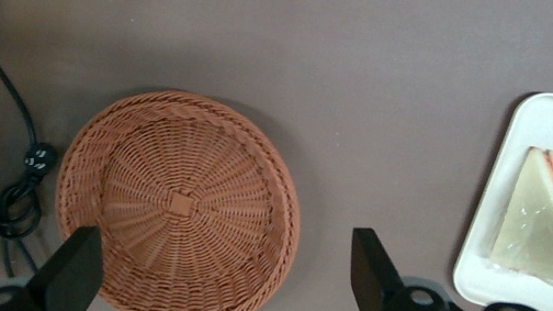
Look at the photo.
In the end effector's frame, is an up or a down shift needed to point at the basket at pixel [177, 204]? Down
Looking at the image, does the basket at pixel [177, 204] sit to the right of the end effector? No
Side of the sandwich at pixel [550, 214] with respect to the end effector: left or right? Right
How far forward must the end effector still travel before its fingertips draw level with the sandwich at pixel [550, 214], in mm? Roughly 265 millimetres
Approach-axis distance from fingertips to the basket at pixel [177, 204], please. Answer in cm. Roughly 34.7 centimetres
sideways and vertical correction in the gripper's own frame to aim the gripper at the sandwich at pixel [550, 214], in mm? Right by 318 millimetres, down by 120 millimetres
